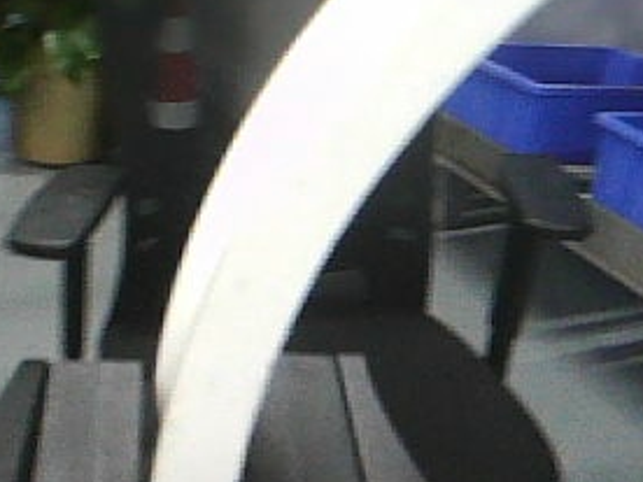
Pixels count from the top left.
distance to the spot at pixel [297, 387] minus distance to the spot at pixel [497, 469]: -1.24 m
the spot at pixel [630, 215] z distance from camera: 2.12 m
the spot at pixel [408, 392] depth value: 1.44 m
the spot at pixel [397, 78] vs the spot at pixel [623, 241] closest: the spot at pixel [397, 78]
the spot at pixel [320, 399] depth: 0.10 m
